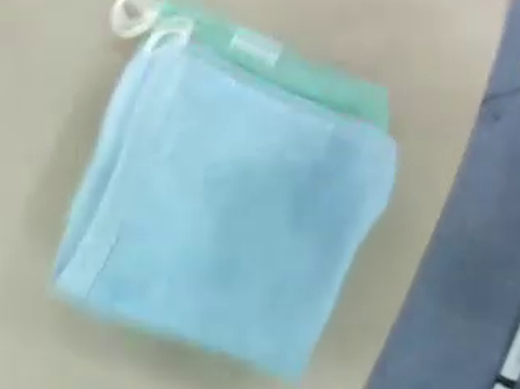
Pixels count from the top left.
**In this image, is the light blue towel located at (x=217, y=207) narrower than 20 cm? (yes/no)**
yes

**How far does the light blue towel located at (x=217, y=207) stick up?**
6 cm

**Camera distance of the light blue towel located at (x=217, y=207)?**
37 cm

